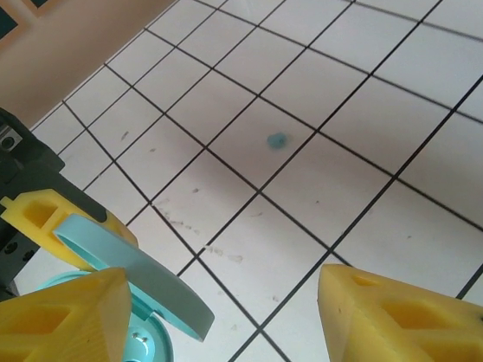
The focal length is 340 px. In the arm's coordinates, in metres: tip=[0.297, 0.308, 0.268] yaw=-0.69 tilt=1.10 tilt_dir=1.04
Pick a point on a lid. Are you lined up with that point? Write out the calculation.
Lid: pixel (157, 287)
Spot straight below the gripper: (317, 358)
Error right in the picture: about -0.020 m
Error up in the picture: about 0.000 m
Picture right, in the arm's axes = (cos(yaw), sin(yaw)) = (cos(-0.69), sin(-0.69)) = (0.771, -0.637)
Picture up, in the arm's axes = (-sin(yaw), cos(yaw)) = (0.637, 0.771)
Move = error right * picture right + error up * picture up = -0.020 * (0.771, -0.637) + 0.000 * (0.637, 0.771) = (-0.015, 0.013) m
Goal = tip + move = (0.297, 0.308) + (-0.015, 0.013) = (0.282, 0.321) m
Distance to move = sqrt((-0.015)^2 + 0.013^2) = 0.01985 m
Lined up (within 0.02 m)? 0.01985 < 0.02, so yes
